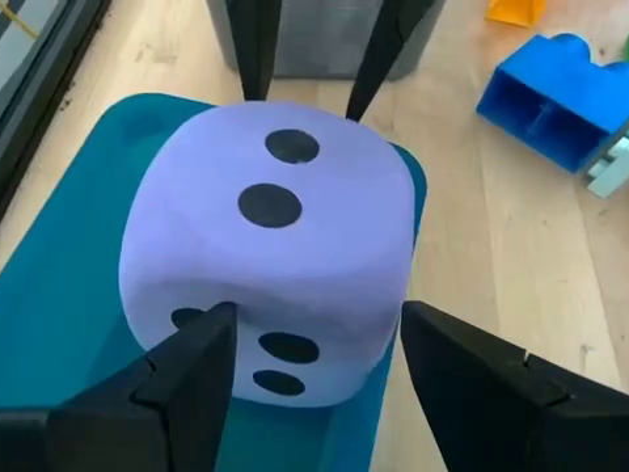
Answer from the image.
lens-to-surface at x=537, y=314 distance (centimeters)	20
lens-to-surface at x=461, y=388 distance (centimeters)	8
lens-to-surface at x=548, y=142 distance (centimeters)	23
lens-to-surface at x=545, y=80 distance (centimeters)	22
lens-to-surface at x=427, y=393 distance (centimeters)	9
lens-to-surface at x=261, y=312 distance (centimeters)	10
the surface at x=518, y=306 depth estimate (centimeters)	20
